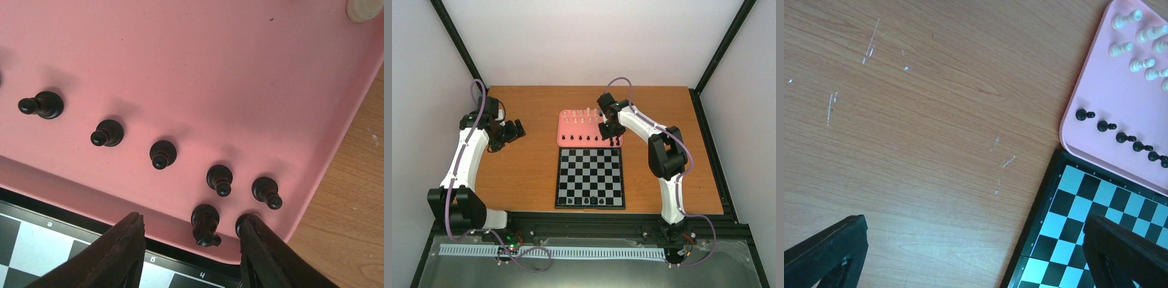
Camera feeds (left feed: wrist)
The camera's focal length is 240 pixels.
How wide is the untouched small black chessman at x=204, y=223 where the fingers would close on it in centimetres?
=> approx. 1.5 cm
